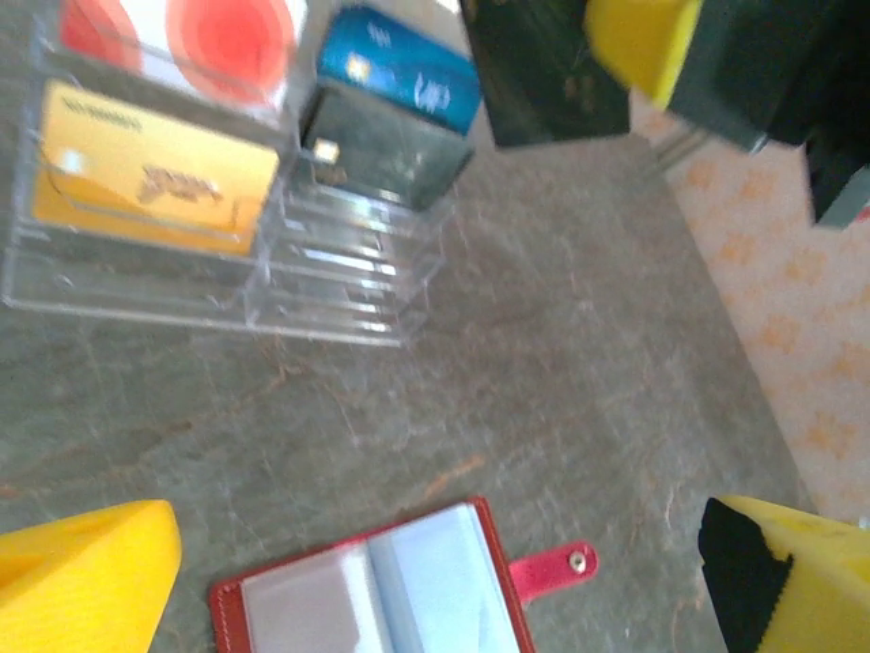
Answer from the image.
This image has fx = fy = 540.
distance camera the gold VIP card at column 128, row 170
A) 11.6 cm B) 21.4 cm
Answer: B)
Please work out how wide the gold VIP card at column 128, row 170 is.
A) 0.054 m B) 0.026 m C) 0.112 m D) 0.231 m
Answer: A)
